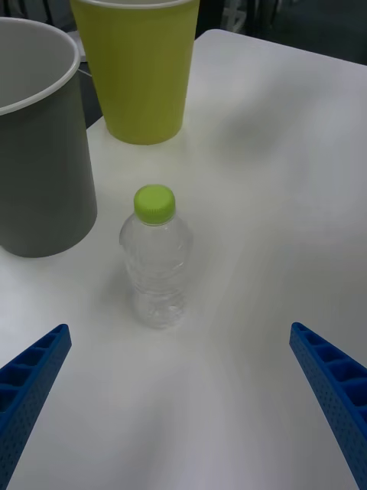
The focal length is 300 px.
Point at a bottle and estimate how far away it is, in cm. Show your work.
Pixel: (157, 264)
Endpoints: (125, 263), (189, 249)
Size in the image = sqrt((189 - 125)^2 + (263 - 249)^2) = 66 px
Real size ≈ 6.0 cm
Depth = focal length * real size / size in the image = 300 * 6.0 / 66 = 27.3 cm
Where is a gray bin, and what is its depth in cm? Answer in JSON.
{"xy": [39, 154], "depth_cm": 29.7}
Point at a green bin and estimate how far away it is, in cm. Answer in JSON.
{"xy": [138, 70], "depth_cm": 45.7}
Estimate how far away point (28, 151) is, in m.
0.29
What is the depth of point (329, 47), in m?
2.72
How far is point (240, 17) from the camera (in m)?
2.46
